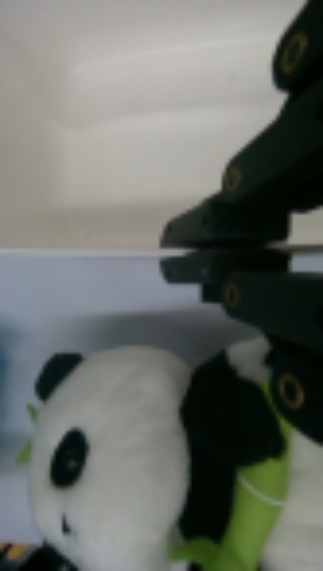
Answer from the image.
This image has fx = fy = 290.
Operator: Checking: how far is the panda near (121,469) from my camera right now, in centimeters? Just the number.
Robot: 13.5
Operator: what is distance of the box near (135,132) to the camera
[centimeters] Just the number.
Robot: 22.9
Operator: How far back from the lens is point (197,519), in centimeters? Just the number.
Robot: 13.3
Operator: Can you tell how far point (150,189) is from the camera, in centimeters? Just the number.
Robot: 22.9
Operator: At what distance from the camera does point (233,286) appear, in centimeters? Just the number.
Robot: 7.0
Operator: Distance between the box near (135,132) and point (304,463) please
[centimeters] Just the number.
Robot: 23.8
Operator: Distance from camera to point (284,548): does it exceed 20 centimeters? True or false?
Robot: False
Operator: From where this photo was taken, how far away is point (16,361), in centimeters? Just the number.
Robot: 26.6
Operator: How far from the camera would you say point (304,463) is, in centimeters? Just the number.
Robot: 12.5
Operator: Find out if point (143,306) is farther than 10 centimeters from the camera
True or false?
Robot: True
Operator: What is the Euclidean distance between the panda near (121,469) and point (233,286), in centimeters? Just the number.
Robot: 11.3
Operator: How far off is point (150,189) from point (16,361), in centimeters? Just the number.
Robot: 19.4
